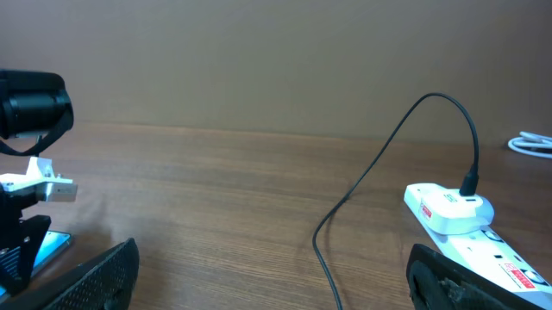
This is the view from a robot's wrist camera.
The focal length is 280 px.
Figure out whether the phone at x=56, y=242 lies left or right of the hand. left
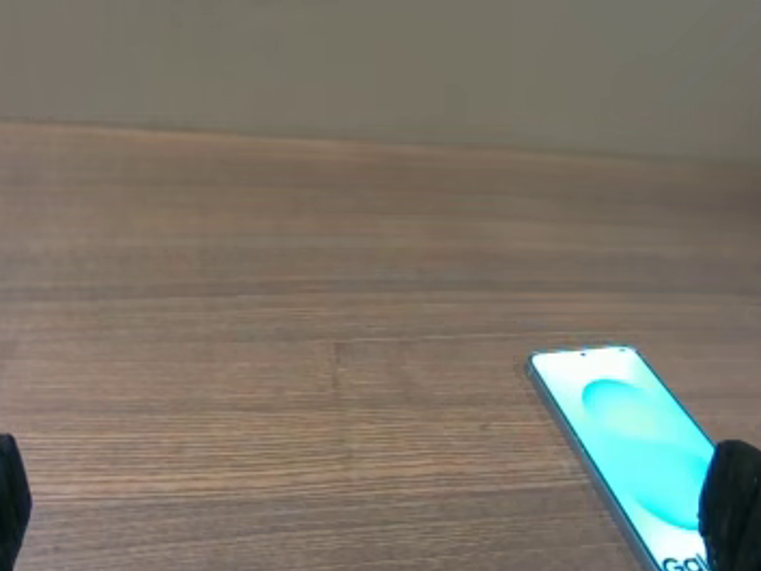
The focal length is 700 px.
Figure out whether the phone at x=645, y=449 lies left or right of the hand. right
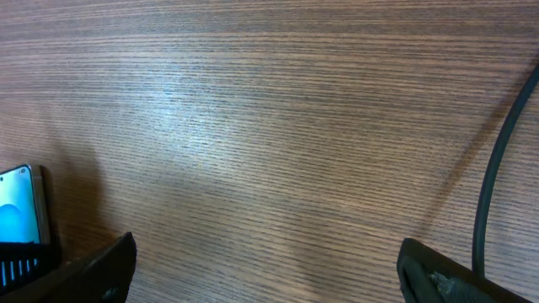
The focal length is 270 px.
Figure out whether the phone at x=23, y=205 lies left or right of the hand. left
